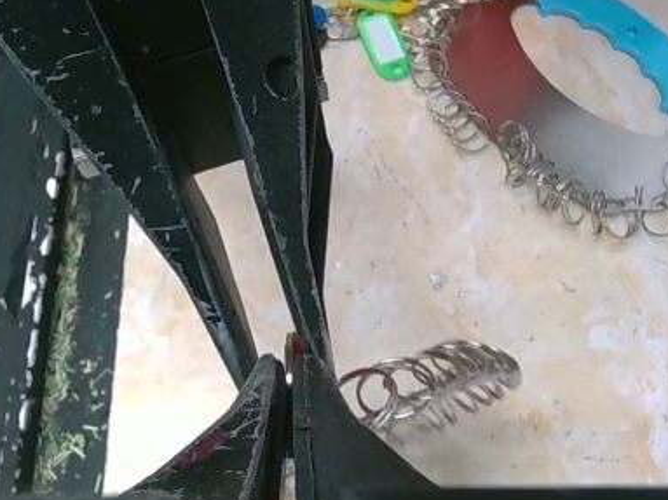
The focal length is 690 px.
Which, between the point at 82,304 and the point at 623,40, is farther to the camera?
the point at 623,40

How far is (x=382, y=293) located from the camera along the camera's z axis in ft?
1.150

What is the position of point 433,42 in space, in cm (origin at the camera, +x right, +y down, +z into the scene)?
(5.7, -12.0, 40.3)

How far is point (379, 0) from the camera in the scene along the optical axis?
0.410 metres

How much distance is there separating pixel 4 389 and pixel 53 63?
24.8cm

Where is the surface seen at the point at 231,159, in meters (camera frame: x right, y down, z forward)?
(-0.032, -0.028, 0.210)

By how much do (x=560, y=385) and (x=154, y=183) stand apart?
9.63 inches

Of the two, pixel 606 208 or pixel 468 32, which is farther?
pixel 468 32

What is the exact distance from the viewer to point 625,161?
373 millimetres

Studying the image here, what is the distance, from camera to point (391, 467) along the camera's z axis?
8.7cm

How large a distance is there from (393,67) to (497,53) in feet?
0.199

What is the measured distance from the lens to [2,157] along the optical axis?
1.255 feet

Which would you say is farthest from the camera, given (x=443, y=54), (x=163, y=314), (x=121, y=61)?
(x=443, y=54)

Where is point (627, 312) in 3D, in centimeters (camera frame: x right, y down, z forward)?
(14.6, 3.2, 34.4)

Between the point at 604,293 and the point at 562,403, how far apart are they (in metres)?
0.061

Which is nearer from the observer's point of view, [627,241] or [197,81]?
[197,81]

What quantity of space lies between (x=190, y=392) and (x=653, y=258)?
0.245m

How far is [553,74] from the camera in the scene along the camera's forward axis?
396 mm

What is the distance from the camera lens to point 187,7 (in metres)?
0.156

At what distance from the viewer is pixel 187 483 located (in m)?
0.081

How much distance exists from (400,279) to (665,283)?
0.440 ft

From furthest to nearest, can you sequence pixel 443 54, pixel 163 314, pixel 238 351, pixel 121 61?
pixel 443 54 > pixel 163 314 > pixel 238 351 > pixel 121 61

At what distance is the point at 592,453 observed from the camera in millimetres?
319
